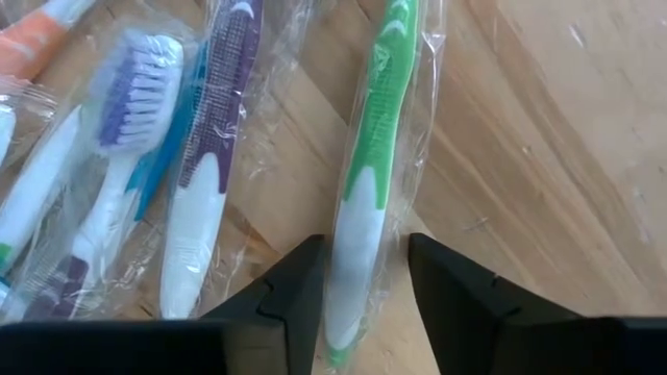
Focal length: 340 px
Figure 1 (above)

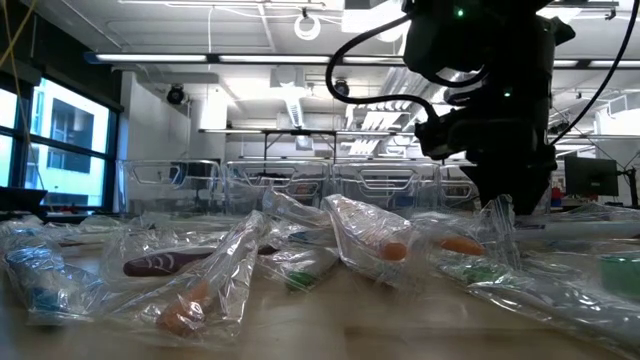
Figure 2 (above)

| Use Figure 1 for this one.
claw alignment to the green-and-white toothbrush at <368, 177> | 0.00 metres left, 0.03 metres up |
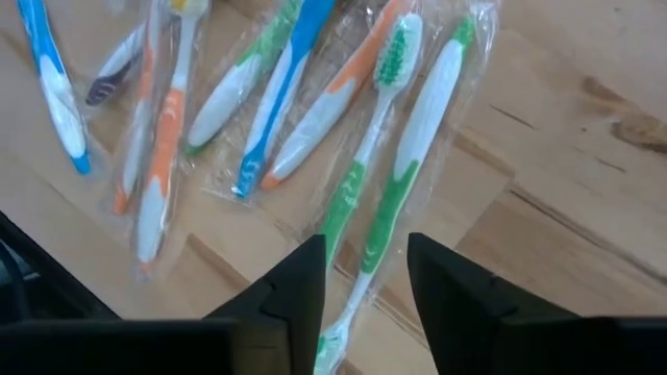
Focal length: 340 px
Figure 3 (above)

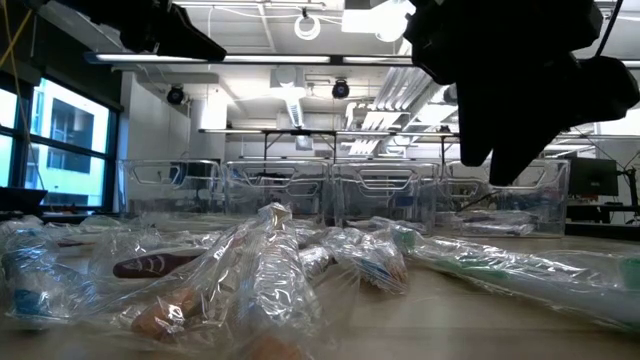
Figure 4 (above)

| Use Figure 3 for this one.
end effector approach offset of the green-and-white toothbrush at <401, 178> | 0.04 metres |
